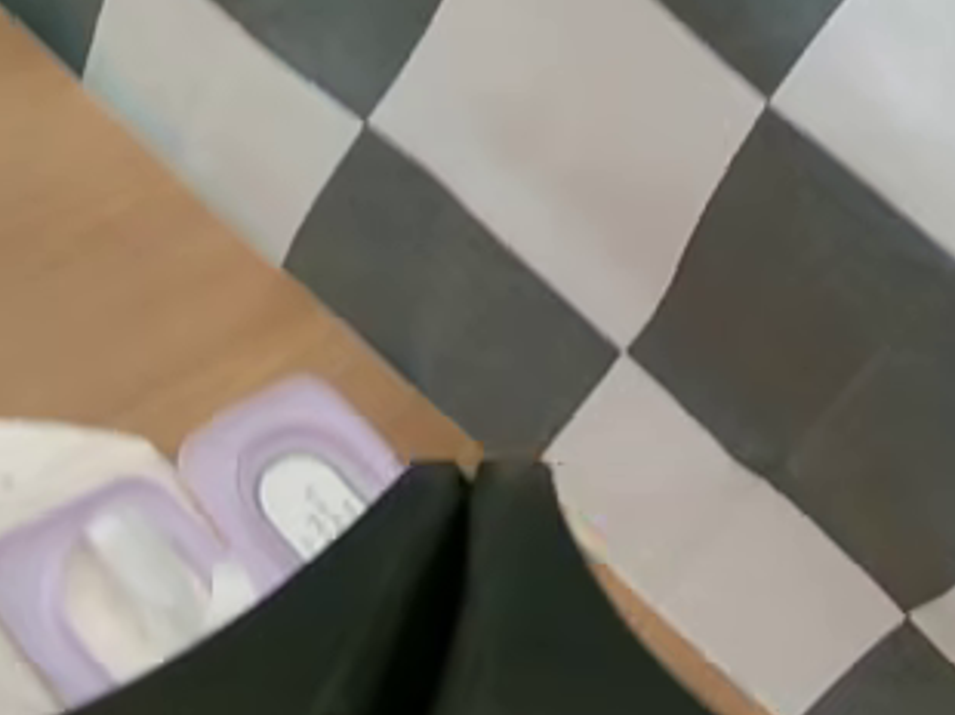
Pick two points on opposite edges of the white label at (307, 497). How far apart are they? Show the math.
Physical size: about 2.4 cm
Opposite edges: (276, 529), (335, 470)
Apparent size = sqrt((335 - 276)^2 + (529 - 470)^2) = 83 px
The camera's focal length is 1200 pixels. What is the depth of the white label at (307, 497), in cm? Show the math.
Depth = focal length * physical size / apparent size = 1200 * 2.4 / 83 = 34.7 cm
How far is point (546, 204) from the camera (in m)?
0.466
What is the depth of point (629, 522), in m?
0.485
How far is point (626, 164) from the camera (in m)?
0.432
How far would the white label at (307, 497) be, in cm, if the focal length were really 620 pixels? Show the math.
Depth = focal length * physical size / apparent size = 620 * 2.4 / 83 = 17.9 cm
